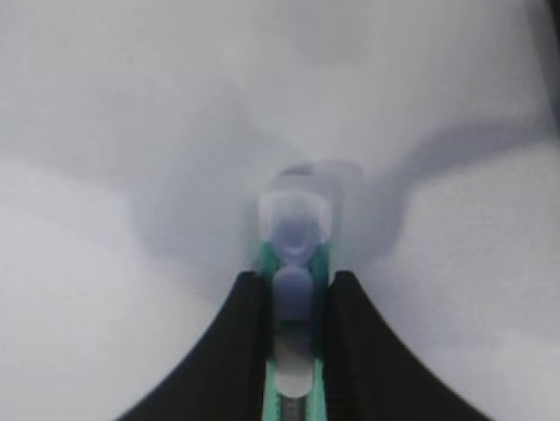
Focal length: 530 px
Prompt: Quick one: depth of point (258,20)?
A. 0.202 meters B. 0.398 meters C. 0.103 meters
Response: C.

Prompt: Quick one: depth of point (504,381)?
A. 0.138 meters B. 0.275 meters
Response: A.

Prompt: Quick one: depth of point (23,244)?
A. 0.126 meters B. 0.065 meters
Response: A.

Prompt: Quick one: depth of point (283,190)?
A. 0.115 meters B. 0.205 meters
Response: A.

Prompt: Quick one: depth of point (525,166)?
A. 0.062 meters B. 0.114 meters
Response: B.

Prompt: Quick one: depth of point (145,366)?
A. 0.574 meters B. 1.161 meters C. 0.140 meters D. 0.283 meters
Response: C.

